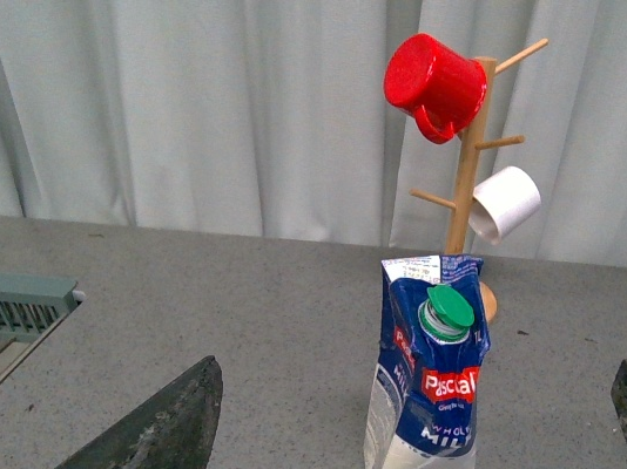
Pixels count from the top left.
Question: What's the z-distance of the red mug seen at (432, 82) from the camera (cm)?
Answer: 40.1

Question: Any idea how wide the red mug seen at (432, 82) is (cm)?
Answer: 9.3

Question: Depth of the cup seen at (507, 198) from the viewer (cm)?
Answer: 51.8

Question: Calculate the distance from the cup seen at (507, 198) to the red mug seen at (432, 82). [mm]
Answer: 171

